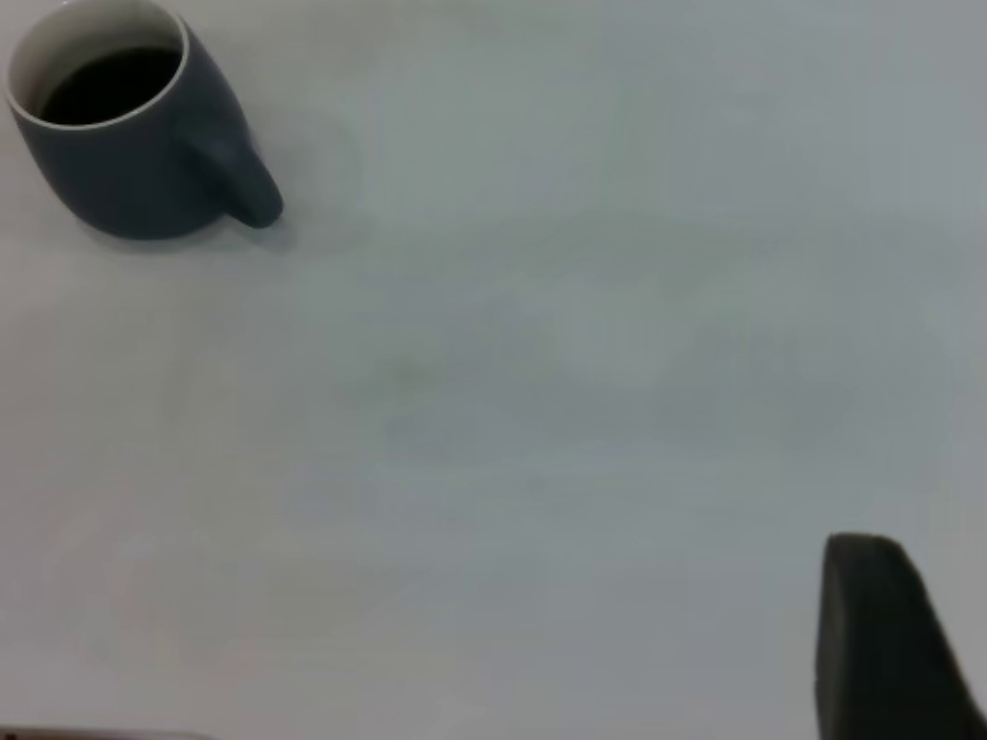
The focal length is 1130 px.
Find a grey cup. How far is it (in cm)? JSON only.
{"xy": [129, 136], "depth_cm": 49.0}
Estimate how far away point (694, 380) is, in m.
0.522
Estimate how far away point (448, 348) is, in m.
0.528
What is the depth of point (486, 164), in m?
0.580
